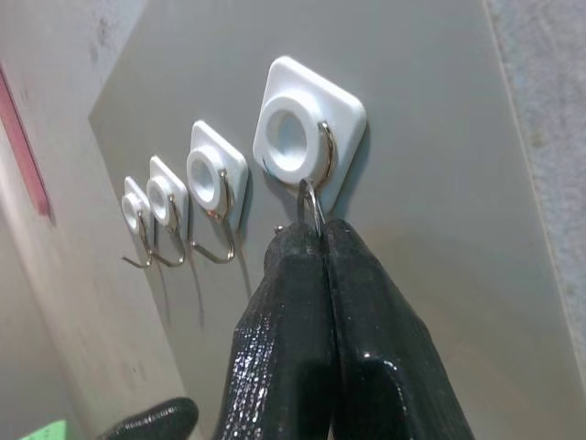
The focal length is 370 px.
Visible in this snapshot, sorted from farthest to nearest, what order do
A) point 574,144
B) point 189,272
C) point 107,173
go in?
point 107,173
point 189,272
point 574,144

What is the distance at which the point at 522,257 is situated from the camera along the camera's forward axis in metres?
0.085

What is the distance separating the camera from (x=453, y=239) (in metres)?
0.094

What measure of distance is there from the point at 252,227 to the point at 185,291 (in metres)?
0.105

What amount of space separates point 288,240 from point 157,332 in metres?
0.279

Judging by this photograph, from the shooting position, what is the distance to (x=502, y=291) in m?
0.089

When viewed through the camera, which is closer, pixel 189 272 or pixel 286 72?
pixel 286 72

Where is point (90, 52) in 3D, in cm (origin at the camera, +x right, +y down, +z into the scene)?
(-13.7, -10.9, 24.9)

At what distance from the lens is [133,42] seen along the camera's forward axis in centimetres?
19.3

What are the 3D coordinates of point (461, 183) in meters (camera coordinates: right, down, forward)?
(0.040, -0.008, 0.088)

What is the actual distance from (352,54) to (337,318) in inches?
2.79

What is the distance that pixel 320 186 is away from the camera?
122 mm

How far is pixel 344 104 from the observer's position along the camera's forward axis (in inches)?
4.04

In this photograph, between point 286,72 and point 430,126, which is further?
point 286,72

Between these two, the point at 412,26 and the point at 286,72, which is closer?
the point at 412,26

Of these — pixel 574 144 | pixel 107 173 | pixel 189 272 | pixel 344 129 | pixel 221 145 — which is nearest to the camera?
pixel 574 144

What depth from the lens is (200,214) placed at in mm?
194

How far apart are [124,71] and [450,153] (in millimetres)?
196

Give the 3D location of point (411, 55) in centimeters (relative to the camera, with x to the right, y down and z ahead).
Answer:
(2.8, -3.8, 8.7)

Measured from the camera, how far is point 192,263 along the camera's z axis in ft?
0.722

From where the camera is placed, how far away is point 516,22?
0.072m

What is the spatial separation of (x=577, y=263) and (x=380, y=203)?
0.156ft

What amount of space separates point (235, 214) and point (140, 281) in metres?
0.190
